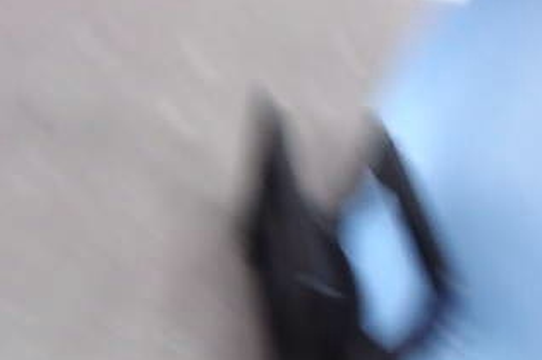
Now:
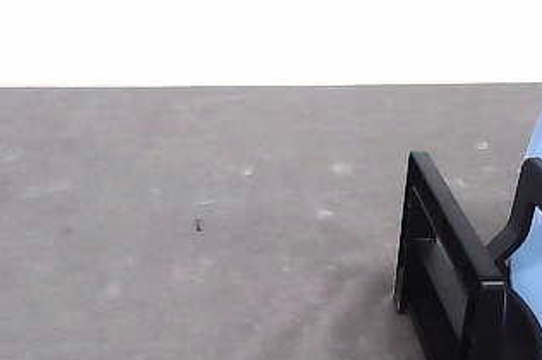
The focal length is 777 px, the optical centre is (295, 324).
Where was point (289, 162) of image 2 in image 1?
[151, 51]
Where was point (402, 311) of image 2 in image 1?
[247, 257]
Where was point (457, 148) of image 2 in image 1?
[328, 63]
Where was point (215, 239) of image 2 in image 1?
[60, 141]
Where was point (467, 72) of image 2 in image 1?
out of view
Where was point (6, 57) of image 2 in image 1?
out of view
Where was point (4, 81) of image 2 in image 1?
out of view
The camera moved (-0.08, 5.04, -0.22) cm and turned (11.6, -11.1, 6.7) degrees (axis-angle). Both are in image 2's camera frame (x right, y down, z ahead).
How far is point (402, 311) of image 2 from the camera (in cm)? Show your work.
Match in image 1: (247, 257)
Lens distortion: small
With the camera's turn undone = (247, 257) rotated by (-11.6, 11.1, -6.7) degrees = (400, 412)
Disparity in y = 412 - 311 = 101 px
Pixels from centre = 412 - 324 = 88 px
Depth = (focal length × move down - pixels from centre × move ahead) / disparity = (777 × 5.04 - 88 × (-0.22)) / 101 = (3916.08 - (-19.36)) / 101 = 3935.44 / 101 = 39.0 cm
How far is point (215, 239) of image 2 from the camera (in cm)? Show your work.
Match in image 1: (60, 141)
Lens distortion: small
With the camera's turn undone = (60, 141) rotated by (-11.6, 11.1, -6.7) degrees = (211, 324)
Disparity in y = 324 - 239 = 85 px
Pixels from centre = 324 - 324 = 0 px
Depth = (focal length × move down - pixels from centre × move ahead) / disparity = (777 × 5.04 - 0 × (-0.22)) / 85 = (3916.08 - 0) / 85 = 3916.08 / 85 = 46.1 cm
